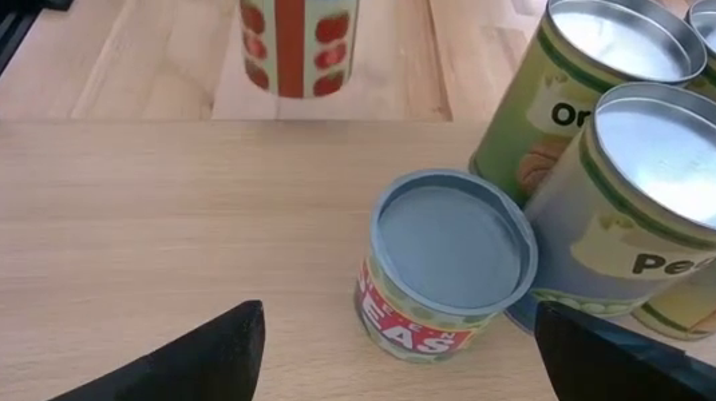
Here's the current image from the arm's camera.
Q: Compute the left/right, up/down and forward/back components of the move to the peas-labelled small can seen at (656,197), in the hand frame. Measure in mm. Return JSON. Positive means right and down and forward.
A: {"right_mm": 76, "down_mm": -23, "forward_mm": 29}
